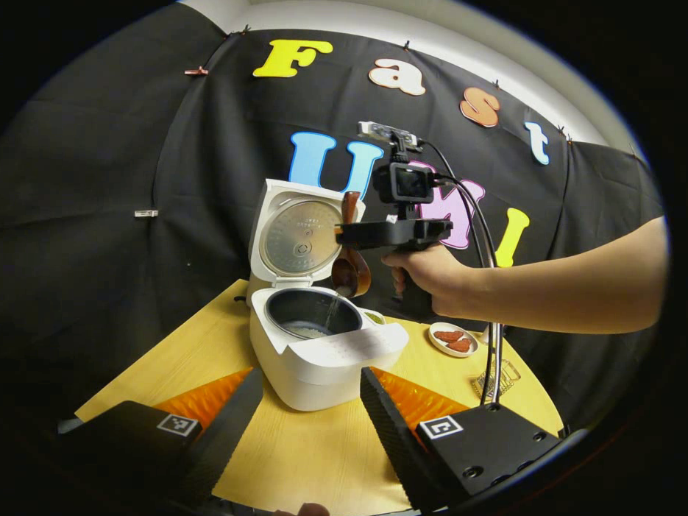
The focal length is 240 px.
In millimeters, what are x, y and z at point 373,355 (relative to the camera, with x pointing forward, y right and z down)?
(337, 50, 170)

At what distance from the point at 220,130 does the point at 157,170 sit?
304mm

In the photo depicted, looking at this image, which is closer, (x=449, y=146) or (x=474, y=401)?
(x=474, y=401)

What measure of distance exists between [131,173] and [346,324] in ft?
2.927

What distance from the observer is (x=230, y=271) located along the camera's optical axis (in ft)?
2.830

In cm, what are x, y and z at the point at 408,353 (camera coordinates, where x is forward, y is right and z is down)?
(63.4, 20.0, 31.9)

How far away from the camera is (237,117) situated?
2.255 ft

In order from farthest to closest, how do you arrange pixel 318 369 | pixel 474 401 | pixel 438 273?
pixel 474 401 → pixel 318 369 → pixel 438 273

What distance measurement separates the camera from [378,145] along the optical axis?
30.68 inches

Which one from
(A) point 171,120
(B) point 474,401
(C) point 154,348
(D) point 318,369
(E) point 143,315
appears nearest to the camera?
(D) point 318,369

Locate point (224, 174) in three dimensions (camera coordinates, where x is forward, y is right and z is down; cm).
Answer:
(74.5, -43.5, -36.0)

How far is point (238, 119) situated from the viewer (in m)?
0.692

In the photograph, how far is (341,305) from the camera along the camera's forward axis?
555mm

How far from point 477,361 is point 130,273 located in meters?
1.310

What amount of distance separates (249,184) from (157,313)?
747mm

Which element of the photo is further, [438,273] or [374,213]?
[374,213]

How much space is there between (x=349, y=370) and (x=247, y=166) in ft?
2.650

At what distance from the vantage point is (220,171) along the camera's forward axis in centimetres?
74.0

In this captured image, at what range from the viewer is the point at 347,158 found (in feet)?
2.585

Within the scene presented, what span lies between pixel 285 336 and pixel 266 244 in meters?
0.217

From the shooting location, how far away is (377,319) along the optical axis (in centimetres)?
80.9

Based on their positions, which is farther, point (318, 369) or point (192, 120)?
point (192, 120)

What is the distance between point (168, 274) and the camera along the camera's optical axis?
77.6 cm
